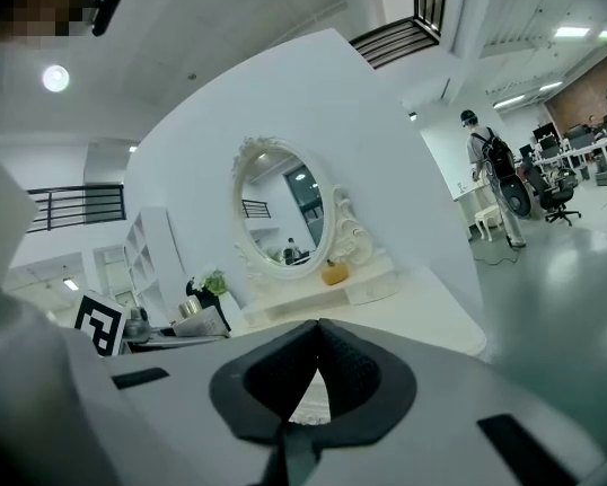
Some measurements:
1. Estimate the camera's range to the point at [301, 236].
That's 78.3 centimeters.
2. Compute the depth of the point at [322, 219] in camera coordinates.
Roughly 70.5 centimeters.
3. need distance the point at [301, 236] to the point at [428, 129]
It's about 304.8 centimeters.
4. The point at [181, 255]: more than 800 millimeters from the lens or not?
Yep.
